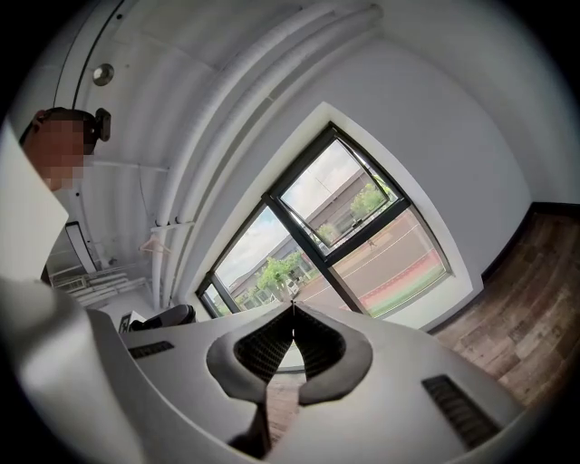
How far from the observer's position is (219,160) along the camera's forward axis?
0.854m

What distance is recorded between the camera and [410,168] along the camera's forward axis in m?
0.567

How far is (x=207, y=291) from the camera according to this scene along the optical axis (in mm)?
2122

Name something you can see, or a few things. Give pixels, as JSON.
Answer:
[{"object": "window", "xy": [344, 236]}]

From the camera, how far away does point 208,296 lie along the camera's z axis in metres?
2.167

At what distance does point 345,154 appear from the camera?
107.4 cm

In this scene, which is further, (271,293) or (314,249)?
(271,293)

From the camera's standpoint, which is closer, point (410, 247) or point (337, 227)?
point (410, 247)

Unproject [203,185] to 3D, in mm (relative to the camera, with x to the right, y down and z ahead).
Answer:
(-692, -383, 918)

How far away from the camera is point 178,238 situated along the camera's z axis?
114.3 cm

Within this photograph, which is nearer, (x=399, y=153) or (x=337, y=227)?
(x=399, y=153)

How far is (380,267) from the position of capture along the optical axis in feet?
3.532

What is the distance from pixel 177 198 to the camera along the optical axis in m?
0.890

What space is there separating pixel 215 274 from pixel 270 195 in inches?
62.39

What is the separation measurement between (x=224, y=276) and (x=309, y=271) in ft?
4.413

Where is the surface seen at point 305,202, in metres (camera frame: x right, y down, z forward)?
(0.131, -0.313, 1.306)

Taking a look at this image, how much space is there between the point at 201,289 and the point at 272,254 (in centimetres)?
175.9

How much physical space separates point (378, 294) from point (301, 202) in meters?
1.162
